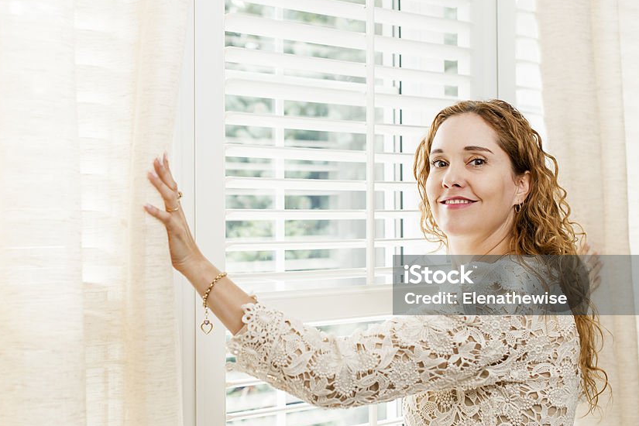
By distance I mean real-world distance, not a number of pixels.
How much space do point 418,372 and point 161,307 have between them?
43cm

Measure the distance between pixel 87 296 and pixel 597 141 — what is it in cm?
120

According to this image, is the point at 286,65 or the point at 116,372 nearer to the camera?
the point at 116,372

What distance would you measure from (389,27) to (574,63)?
1.49 feet

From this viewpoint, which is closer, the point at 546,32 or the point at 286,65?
the point at 286,65

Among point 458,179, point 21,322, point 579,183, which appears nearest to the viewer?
point 21,322

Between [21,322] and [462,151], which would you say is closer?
[21,322]

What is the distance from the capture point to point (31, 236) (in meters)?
0.88

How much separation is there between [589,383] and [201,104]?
100cm

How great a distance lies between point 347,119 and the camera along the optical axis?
1508mm

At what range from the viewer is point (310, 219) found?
1.34 meters

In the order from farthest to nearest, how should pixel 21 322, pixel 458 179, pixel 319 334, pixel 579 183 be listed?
pixel 579 183, pixel 458 179, pixel 319 334, pixel 21 322

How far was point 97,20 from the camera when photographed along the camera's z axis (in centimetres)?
100

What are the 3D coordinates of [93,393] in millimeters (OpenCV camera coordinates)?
(-356, 284, 994)

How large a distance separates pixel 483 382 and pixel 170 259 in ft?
1.90

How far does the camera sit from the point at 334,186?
4.43 ft

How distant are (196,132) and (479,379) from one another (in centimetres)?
68

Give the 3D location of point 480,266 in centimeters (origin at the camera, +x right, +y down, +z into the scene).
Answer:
(32, 11, 125)

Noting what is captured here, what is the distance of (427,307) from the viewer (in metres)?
1.12

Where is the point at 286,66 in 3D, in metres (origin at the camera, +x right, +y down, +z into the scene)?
(-0.07, -0.30, 1.28)

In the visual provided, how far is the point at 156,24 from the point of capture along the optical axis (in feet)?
3.31

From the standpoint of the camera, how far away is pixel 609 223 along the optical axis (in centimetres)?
154

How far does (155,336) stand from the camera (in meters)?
1.00
